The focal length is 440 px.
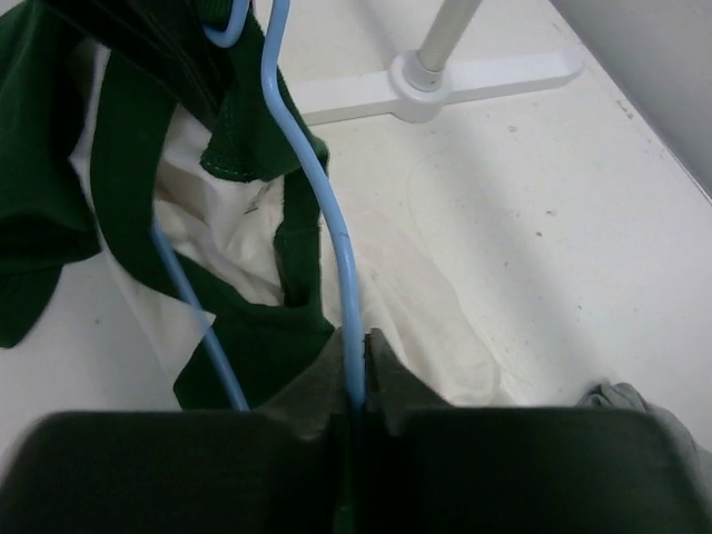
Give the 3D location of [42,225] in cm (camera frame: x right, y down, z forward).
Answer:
(-17.7, -2.5, 24.0)

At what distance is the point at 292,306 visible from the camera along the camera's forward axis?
227mm

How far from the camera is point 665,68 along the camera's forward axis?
0.474m

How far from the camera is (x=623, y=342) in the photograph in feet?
1.193

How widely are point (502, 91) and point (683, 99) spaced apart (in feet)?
0.736

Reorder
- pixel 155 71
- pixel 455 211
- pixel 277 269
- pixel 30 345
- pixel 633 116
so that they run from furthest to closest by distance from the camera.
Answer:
pixel 633 116, pixel 455 211, pixel 30 345, pixel 277 269, pixel 155 71

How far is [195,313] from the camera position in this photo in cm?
24.1

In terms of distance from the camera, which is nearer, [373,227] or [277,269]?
[277,269]

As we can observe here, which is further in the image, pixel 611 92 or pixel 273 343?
pixel 611 92

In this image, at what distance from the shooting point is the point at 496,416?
3.5cm

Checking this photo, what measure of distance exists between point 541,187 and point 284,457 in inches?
16.19

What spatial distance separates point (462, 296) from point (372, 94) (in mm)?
183

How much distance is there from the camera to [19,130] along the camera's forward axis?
0.642ft

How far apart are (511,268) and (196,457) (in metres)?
0.357

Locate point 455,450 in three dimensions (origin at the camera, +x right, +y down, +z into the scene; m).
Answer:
(0.007, 0.013, 0.033)

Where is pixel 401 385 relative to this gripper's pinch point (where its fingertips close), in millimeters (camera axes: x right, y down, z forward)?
(10, 1, -55)

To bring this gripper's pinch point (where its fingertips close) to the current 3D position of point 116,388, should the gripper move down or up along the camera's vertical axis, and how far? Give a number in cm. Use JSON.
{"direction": "down", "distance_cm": 5.0}

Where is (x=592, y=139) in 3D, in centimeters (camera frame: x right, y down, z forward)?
(23.1, -13.0, 43.4)

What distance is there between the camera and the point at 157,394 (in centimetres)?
27.1

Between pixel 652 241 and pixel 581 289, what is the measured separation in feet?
0.339

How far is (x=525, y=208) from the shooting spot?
387 mm

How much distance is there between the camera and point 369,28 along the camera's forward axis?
0.415m

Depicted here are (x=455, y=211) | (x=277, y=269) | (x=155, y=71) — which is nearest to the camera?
(x=155, y=71)

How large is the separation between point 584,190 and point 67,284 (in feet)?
1.409

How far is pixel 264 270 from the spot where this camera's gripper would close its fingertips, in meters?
0.089

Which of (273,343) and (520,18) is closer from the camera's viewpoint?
(273,343)

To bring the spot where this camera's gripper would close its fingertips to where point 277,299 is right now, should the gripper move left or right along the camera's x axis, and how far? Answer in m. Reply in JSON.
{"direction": "left", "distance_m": 0.043}
